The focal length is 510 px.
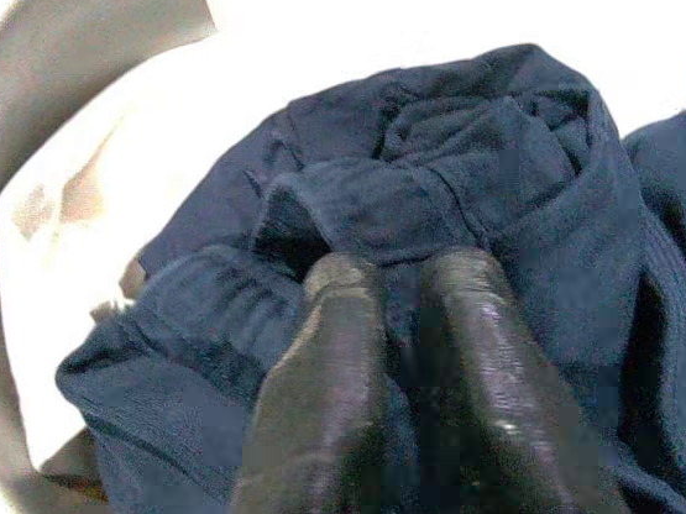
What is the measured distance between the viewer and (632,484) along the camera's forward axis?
8.3 centimetres

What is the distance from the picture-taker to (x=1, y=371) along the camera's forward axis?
0.15 m

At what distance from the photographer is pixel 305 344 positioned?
0.06 m

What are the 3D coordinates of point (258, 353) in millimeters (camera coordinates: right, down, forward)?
(-17, 20, 103)

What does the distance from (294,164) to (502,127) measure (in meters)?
0.06

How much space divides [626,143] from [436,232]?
6.4 cm

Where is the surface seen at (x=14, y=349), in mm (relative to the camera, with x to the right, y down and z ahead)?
(-96, 27, 150)

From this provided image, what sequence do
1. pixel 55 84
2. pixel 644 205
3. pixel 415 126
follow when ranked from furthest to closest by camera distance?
pixel 55 84, pixel 415 126, pixel 644 205

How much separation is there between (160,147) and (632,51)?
0.657 ft

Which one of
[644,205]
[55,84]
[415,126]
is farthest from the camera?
[55,84]

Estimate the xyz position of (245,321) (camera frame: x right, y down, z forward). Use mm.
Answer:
(-21, 14, 107)

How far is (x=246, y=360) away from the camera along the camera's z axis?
104mm

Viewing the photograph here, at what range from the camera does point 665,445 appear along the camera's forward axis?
3.55 inches

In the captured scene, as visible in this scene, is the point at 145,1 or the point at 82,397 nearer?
the point at 82,397

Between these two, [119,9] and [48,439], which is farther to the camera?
[119,9]

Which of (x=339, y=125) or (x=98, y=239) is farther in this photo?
(x=98, y=239)

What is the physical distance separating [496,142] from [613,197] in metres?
0.03

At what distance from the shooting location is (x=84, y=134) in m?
0.20

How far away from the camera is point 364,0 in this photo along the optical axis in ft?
0.75

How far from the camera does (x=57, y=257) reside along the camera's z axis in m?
0.18

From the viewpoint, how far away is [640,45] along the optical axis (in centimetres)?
19.9

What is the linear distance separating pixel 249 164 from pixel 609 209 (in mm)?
99
